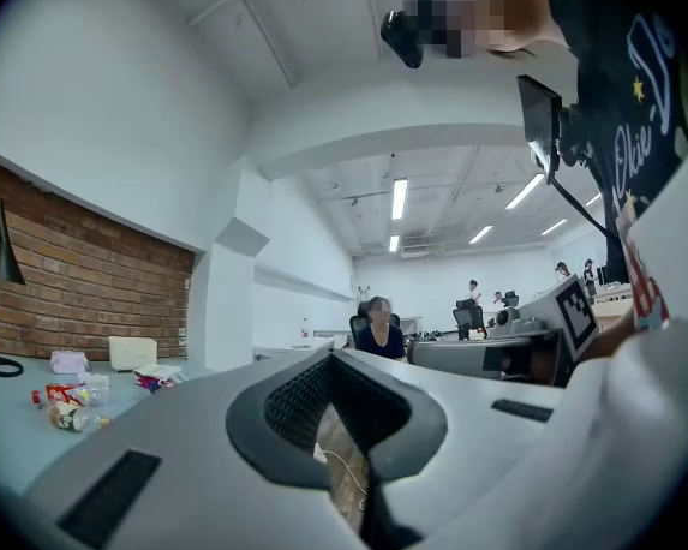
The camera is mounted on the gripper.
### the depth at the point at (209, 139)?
About 0.871 m

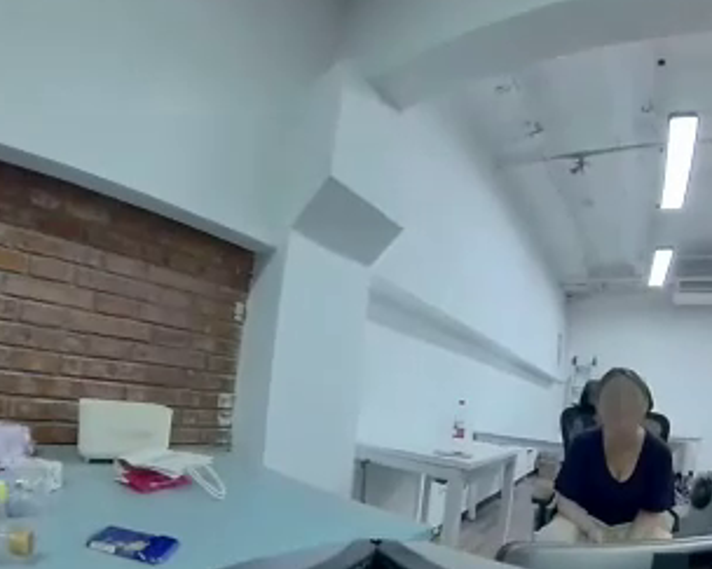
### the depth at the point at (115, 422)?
About 0.637 m

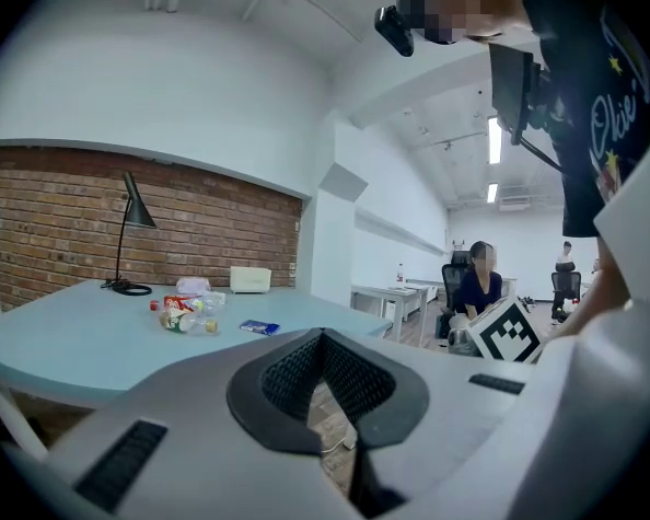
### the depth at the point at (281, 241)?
About 1.123 m

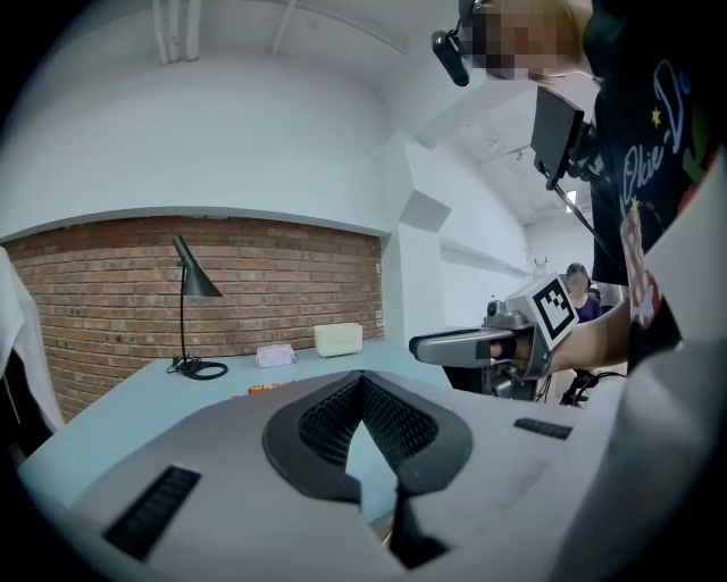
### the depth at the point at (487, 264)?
About 2.111 m

